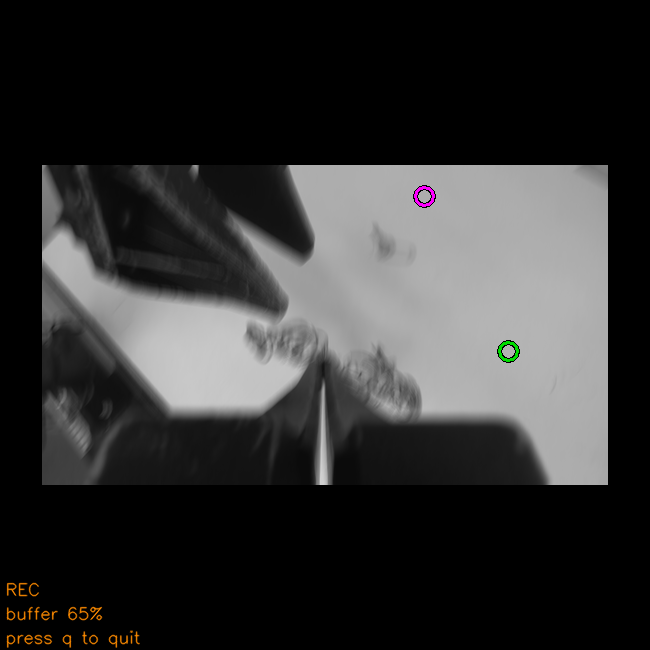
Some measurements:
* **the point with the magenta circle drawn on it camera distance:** 456 millimetres
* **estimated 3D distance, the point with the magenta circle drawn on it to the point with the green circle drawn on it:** 268 millimetres
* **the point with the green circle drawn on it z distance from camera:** 405 millimetres
